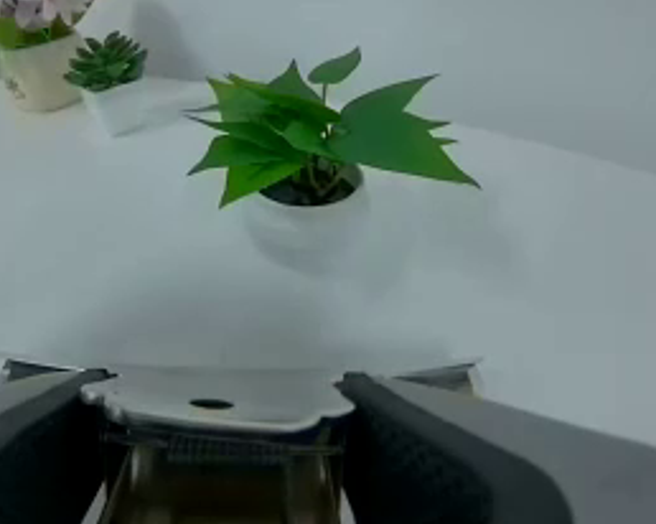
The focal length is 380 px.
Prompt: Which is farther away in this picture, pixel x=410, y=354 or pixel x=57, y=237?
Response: Pixel x=57, y=237

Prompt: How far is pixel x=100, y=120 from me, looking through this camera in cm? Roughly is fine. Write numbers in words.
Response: Twenty-eight centimetres

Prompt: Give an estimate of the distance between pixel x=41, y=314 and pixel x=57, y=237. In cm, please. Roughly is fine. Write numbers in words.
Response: Six centimetres

